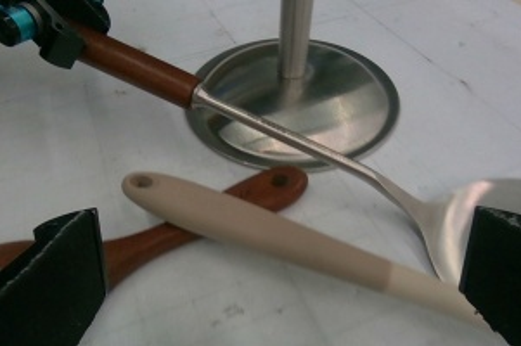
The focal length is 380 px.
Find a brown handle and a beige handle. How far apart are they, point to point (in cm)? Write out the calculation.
Brown handle: at (111, 56), depth ≈ 18.8 cm
Beige handle: at (203, 211), depth ≈ 16.9 cm
Offset across the image ≈ 9.1 cm
Depth offset = 18.8 − 16.9 = 1.9 cm
Straight-line distance = √(offset across the image² + depth offset²) = √(9.1² + 1.9²) = 9.3 cm
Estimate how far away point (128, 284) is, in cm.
18.0
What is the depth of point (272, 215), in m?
0.169
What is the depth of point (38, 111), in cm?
26.6
